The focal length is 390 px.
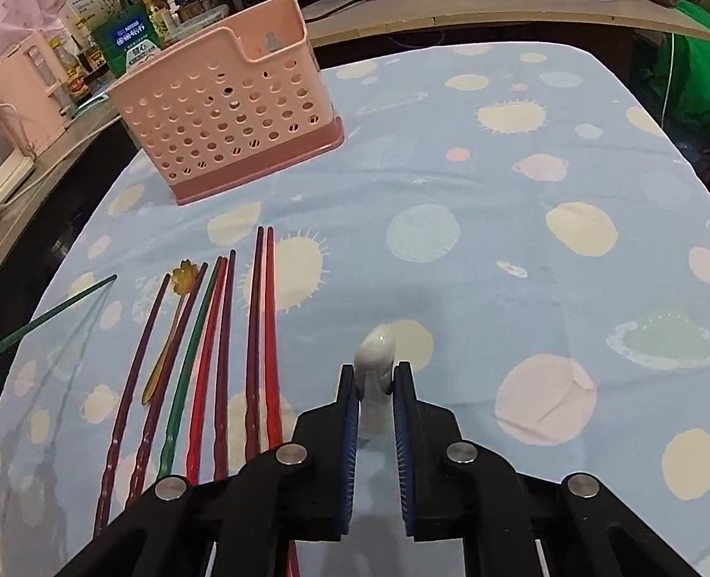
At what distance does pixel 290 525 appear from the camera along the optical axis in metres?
0.065

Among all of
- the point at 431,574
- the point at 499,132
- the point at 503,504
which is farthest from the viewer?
the point at 499,132

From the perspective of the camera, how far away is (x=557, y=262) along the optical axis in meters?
0.205

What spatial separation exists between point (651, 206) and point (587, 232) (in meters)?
0.061

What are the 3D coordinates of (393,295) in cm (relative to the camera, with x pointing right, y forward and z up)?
(2.2, 22.7, -0.4)

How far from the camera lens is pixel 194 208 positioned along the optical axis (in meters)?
0.360

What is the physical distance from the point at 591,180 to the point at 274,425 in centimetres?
26.0

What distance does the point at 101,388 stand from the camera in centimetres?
25.6

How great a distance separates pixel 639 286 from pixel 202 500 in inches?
8.89

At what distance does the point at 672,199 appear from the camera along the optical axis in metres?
0.206

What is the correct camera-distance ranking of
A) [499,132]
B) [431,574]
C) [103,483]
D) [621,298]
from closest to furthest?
1. [431,574]
2. [621,298]
3. [103,483]
4. [499,132]

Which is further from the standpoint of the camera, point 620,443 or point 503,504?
point 620,443

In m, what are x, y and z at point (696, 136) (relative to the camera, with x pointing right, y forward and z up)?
(0.718, 0.551, 0.321)

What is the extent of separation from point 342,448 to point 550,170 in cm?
25.2

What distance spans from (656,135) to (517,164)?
0.146 meters

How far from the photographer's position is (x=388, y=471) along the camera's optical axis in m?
0.169

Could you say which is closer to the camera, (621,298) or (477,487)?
(477,487)

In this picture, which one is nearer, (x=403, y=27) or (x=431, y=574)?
(x=431, y=574)

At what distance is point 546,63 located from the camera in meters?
0.363

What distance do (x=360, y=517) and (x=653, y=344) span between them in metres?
0.169

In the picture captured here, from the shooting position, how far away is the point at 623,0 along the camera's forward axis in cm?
44.2

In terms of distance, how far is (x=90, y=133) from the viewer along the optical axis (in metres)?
0.522

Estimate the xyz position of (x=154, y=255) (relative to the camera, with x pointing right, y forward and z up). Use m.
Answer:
(-0.189, 0.335, 0.030)
